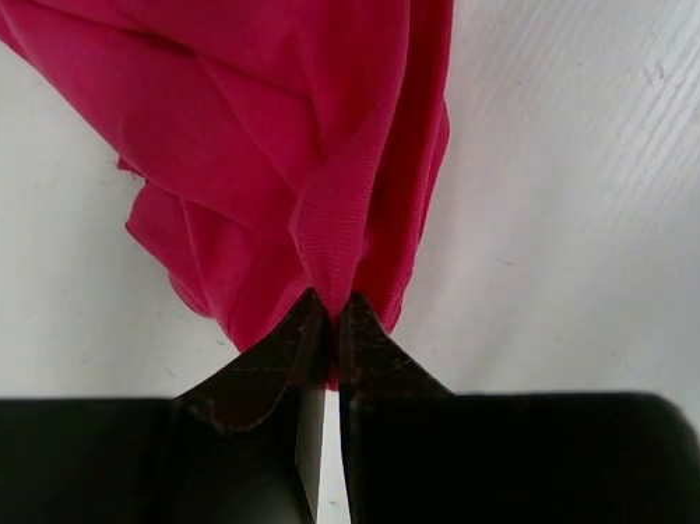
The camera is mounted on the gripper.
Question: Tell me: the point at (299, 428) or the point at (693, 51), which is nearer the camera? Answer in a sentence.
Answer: Measured from the camera, the closer of the point at (299, 428) and the point at (693, 51) is the point at (299, 428).

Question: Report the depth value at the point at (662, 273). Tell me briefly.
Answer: The depth of the point at (662, 273) is 0.210 meters.

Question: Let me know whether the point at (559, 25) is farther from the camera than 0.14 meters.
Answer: yep

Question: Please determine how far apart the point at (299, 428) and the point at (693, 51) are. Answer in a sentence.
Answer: As the crow flies, the point at (299, 428) to the point at (693, 51) is 0.195 meters.

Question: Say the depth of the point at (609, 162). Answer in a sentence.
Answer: From the lens, the point at (609, 162) is about 0.203 meters away.

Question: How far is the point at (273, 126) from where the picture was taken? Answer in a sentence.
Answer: The z-distance from the camera to the point at (273, 126) is 0.193 meters.

